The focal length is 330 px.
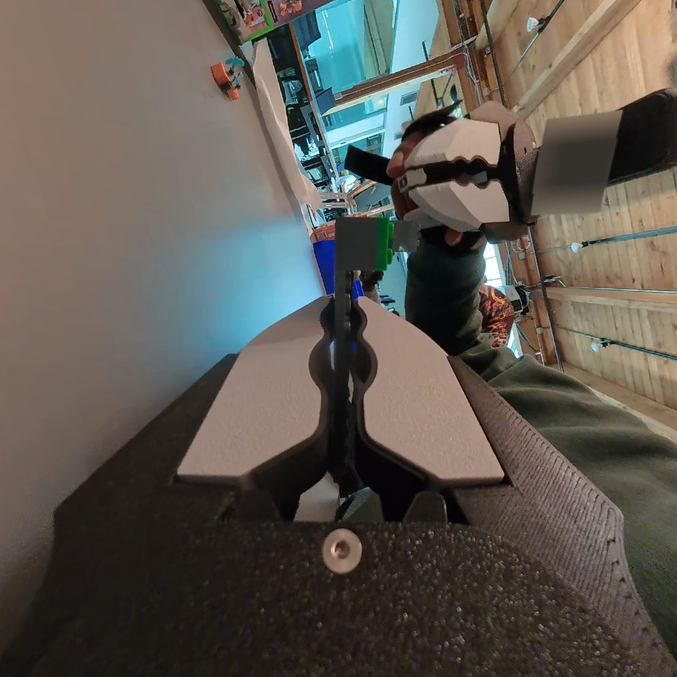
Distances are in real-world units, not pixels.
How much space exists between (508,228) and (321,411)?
0.704 feet

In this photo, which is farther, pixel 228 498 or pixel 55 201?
pixel 55 201

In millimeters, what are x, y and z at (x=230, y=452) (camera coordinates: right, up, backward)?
(-22, -23, -69)

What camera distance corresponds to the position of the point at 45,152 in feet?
0.37

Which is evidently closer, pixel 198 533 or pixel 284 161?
pixel 198 533

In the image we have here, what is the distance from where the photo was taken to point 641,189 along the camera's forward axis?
2.90 meters

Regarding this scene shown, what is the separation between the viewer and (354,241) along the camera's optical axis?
9.8cm

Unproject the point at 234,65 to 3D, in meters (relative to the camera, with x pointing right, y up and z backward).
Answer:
(-0.109, 0.290, -0.337)

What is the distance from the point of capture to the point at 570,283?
4362mm

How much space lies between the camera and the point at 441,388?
8.4 cm

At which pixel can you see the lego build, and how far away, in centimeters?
[362,247], 9.9 centimeters

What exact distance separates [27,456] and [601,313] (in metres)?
5.06

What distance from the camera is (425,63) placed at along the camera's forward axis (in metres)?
4.61

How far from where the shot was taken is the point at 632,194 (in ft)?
9.91

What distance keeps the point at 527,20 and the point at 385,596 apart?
224.76 inches

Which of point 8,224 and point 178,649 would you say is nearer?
point 178,649

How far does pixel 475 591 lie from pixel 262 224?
0.36m

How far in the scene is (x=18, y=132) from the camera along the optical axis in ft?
0.35
